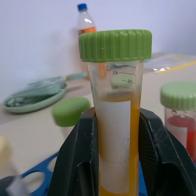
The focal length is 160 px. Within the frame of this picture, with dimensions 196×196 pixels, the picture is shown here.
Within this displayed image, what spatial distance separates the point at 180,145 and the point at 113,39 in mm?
50

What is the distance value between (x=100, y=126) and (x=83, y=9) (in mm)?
519

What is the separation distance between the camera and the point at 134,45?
2.61 inches

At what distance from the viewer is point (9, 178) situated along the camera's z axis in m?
0.121

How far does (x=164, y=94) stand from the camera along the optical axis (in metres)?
0.132

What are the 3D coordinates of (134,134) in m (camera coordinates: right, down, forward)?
(0.018, 0.019, 0.081)

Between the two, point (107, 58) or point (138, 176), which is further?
point (138, 176)

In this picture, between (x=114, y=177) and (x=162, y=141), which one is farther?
(x=114, y=177)

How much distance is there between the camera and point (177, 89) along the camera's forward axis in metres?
0.133

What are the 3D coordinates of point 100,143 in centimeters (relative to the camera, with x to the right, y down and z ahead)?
(0.1, 2.5, 8.6)

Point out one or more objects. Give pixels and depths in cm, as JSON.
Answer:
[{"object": "yellow tube", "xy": [117, 122], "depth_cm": 7.7}]

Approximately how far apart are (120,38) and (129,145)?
0.052 m

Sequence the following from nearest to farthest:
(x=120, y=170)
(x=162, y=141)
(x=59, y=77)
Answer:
(x=162, y=141) < (x=120, y=170) < (x=59, y=77)

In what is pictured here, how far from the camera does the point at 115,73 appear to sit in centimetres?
7.2

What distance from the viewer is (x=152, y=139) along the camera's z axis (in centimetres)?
6.6

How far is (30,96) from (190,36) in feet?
2.854

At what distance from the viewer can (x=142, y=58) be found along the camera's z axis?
0.230ft

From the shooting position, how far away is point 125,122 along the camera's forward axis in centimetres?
7.7
